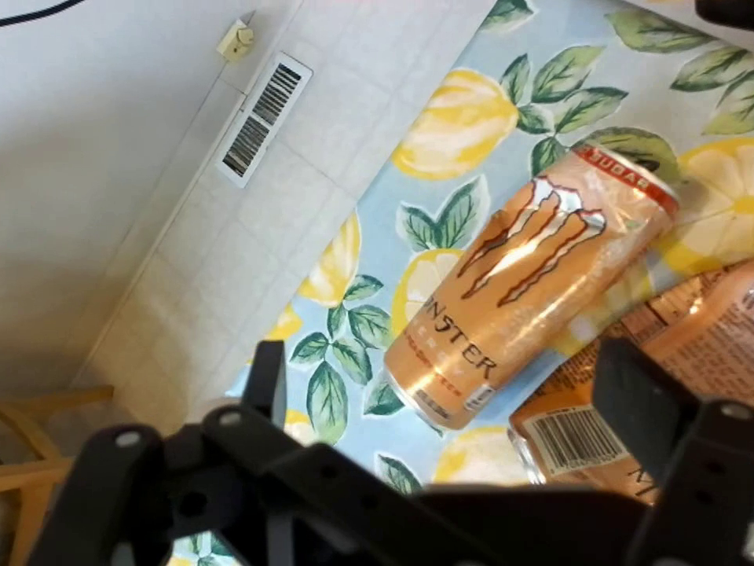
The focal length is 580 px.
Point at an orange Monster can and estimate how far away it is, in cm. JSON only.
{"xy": [528, 292], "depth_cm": 25.5}
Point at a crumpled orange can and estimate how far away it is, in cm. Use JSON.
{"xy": [576, 443], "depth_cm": 24.8}
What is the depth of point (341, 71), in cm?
131.3
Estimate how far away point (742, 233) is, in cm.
26.1
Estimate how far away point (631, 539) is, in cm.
8.4
